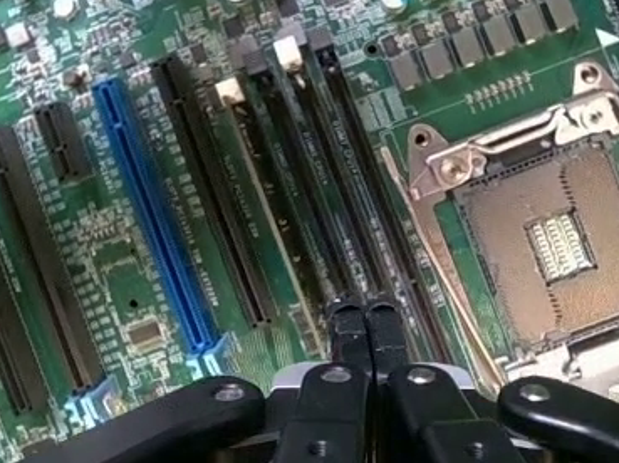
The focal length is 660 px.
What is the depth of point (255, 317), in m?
0.202
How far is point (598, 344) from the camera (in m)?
0.204
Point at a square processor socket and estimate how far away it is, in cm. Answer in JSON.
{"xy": [557, 240], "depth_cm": 20.7}
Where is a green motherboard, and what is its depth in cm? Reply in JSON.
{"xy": [113, 232], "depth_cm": 21.7}
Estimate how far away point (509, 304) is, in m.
0.207
